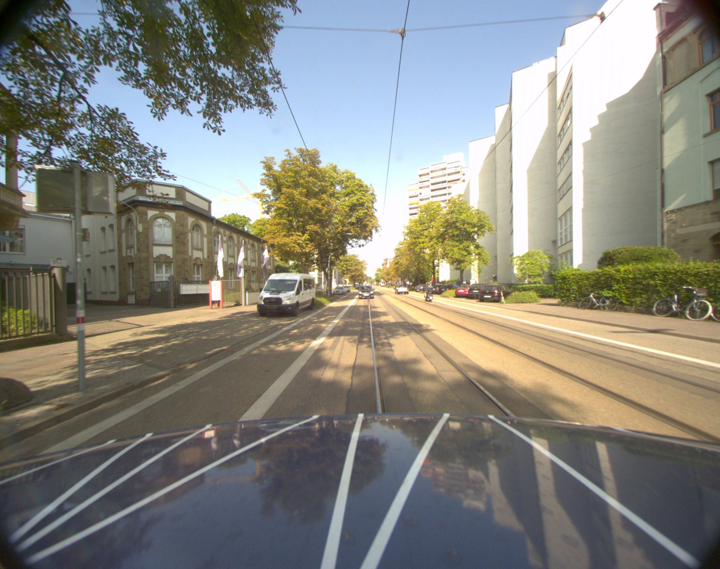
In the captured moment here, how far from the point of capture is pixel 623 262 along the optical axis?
12192 mm

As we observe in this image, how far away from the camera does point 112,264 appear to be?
21.9m

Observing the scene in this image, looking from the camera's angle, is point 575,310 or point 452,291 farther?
point 452,291

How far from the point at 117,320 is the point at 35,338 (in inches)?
236

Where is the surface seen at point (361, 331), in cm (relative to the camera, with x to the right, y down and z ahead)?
(-1, 154, 888)

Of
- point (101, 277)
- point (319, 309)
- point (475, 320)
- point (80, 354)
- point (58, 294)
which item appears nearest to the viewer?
point (80, 354)

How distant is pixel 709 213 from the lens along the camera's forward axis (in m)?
12.7

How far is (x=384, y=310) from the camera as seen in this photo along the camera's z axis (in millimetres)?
15124

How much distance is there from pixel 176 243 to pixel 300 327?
16184mm

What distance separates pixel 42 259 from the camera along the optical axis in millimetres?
24942

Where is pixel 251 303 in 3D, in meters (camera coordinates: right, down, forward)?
(-8.23, 1.18, 18.95)

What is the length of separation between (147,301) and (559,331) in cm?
2509

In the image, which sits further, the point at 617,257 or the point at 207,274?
the point at 207,274

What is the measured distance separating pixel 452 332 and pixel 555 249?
89.3 ft

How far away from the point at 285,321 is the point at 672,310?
50.4 feet

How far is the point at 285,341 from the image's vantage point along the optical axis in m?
7.90

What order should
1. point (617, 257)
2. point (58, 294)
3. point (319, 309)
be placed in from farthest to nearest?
point (319, 309) > point (617, 257) > point (58, 294)

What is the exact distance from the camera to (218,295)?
16.1 metres

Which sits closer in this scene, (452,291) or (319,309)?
(319,309)

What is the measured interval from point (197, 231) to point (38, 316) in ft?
54.1

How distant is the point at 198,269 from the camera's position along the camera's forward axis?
22762mm

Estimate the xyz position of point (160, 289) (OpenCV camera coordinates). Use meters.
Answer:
(-13.38, 0.16, 16.87)

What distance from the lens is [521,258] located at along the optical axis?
26.1 metres
